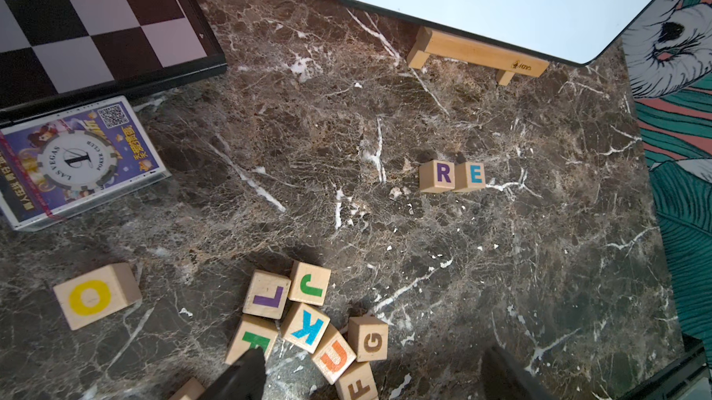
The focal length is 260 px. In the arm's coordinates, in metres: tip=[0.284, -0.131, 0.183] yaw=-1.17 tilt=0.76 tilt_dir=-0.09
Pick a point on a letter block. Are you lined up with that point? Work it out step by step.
Letter block: pixel (98, 293)
Going straight down, the gripper lands at: (302, 303)
Gap right in the image ≈ -0.130 m
Gap up in the image ≈ 0.014 m
Image right, in the arm's axes = (cos(yaw), sin(yaw)) = (cos(-1.17), sin(-1.17)) = (0.390, -0.921)
Image up, in the arm's axes = (-sin(yaw), cos(yaw)) = (0.921, 0.390)
Move = gap right * image right + gap up * image up = -0.130 * (0.390, -0.921) + 0.014 * (0.921, 0.390) = (-0.038, 0.125) m
Target = tip + move = (0.284, -0.131) + (-0.038, 0.125) = (0.246, -0.006) m
Distance to move = sqrt((-0.038)^2 + 0.125^2) = 0.131 m
Lined up (within 0.02 m)? 0.131 >= 0.02, so no
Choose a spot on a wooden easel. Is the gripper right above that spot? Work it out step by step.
Wooden easel: pixel (435, 42)
Going straight down, the gripper lands at: (302, 303)
Gap right in the image ≈ 0.125 m
Gap up in the image ≈ 0.248 m
Image right, in the arm's axes = (cos(yaw), sin(yaw)) = (cos(-1.17), sin(-1.17)) = (0.390, -0.921)
Image up, in the arm's axes = (-sin(yaw), cos(yaw)) = (0.921, 0.390)
Move = gap right * image right + gap up * image up = 0.125 * (0.390, -0.921) + 0.248 * (0.921, 0.390) = (0.277, -0.018) m
Target = tip + move = (0.284, -0.131) + (0.277, -0.018) = (0.561, -0.149) m
Distance to move = sqrt(0.277^2 + (-0.018)^2) = 0.278 m
Lined up (within 0.02 m)? 0.278 >= 0.02, so no
